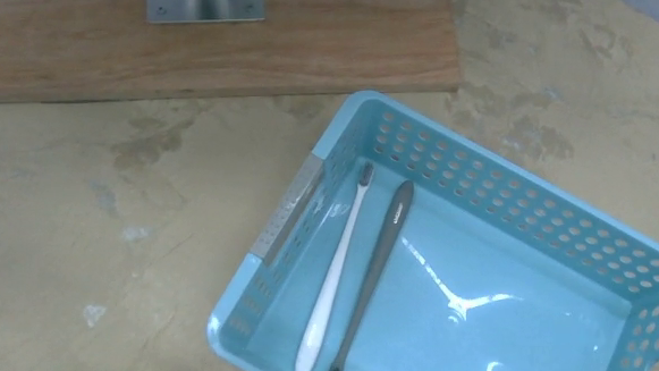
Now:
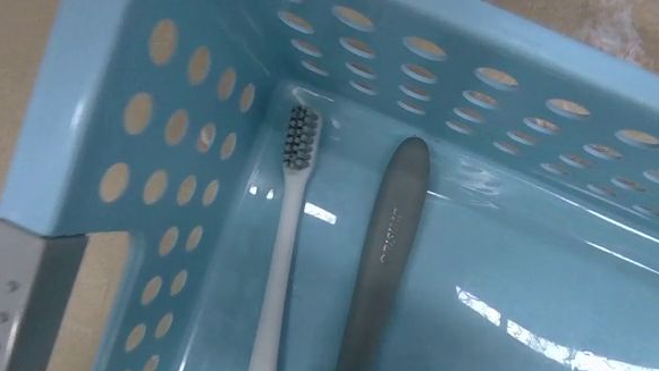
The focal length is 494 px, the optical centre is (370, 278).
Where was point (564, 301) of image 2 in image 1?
[462, 251]
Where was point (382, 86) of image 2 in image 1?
[402, 157]
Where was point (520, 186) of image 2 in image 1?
[446, 206]
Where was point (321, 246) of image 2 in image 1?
[367, 218]
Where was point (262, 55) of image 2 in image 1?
[361, 142]
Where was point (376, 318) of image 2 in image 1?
[387, 248]
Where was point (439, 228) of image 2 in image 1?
[414, 217]
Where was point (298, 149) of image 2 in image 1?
[365, 178]
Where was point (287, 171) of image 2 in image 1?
[358, 187]
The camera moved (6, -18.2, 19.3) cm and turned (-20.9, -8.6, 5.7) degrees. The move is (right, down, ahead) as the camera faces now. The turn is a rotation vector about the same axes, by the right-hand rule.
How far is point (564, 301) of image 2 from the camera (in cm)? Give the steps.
In image 1: (462, 251)
Lens distortion: small
With the camera's turn undone = (462, 251) rotated by (20.9, 8.6, -5.7) degrees = (542, 37)
Disparity in y = 37 - 301 = -264 px
Pixels from centre = 37 - 278 = -241 px
Depth = (focal length * move down - pixels from centre * move ahead) / disparity = (494 * (-18.2) - (-241) * 19.3) / (-264) = (-8990.8 - (-4651.3)) / (-264) = -4339.5 / (-264) = 16.4 cm
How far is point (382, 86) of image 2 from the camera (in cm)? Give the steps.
In image 1: (402, 157)
Lens distortion: small
With the camera's turn undone = (402, 157) rotated by (20.9, 8.6, -5.7) degrees = (466, -77)
Disparity in y = -77 - 86 = -163 px
Pixels from centre = -77 - 278 = -355 px
Depth = (focal length * move down - pixels from centre * move ahead) / disparity = (494 * (-18.2) - (-355) * 19.3) / (-163) = (-8990.8 - (-6851.5)) / (-163) = -2139.3 / (-163) = 13.1 cm
